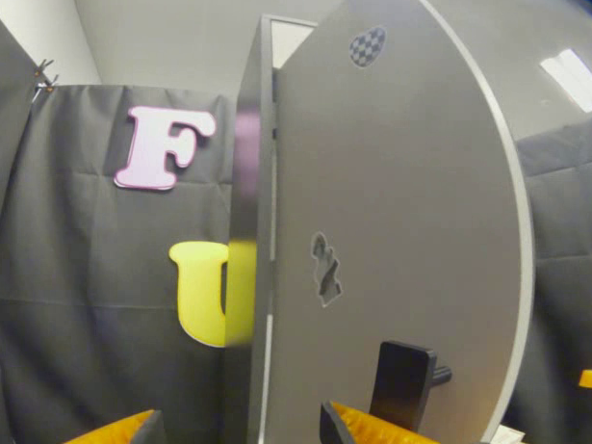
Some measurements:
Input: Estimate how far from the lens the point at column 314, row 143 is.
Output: The camera sees the point at column 314, row 143 at a depth of 311 millimeters.
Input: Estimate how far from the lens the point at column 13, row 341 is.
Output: The camera sees the point at column 13, row 341 at a depth of 475 millimeters.
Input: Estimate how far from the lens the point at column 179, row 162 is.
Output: The camera sees the point at column 179, row 162 at a depth of 884 millimeters.
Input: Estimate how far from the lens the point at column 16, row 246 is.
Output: The camera sees the point at column 16, row 246 at a depth of 568 millimeters.
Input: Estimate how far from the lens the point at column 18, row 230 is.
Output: The camera sees the point at column 18, row 230 at a depth of 583 millimeters.
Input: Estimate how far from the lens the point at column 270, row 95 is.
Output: The camera sees the point at column 270, row 95 at a depth of 386 millimeters.
